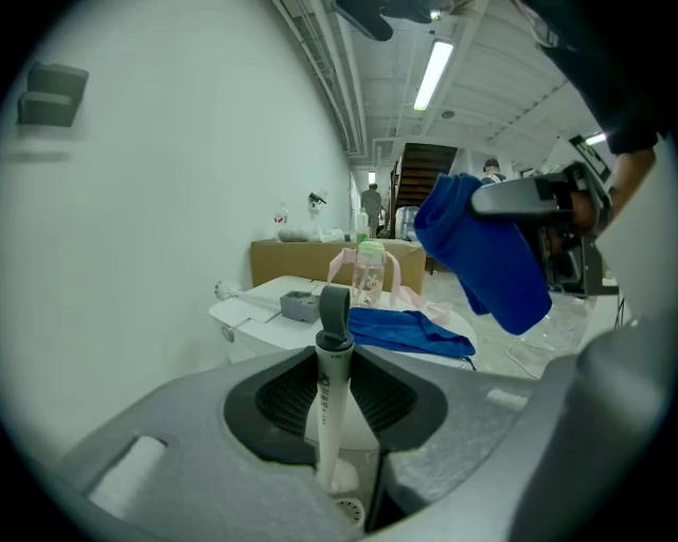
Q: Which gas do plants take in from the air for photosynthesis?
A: Carbon dioxide
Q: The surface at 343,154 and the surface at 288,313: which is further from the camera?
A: the surface at 343,154
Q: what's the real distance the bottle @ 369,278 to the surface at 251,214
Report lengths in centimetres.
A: 70.6 cm
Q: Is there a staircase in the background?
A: Yes, there is.
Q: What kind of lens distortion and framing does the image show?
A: Wide fisheye view with dark corners
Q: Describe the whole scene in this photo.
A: A gripper in the foreground holds a pale, stick-like object with a dark loop at its end, in front of a white table. At the right, a person's arm works another gripper holding a folded cloth. Behind them is a long indoor space with a plain wall, exposed ceiling pipes, a staircase and people in the background.
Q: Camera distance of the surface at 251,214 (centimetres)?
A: 76.1 cm
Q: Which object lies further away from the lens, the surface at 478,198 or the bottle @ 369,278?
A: the bottle @ 369,278
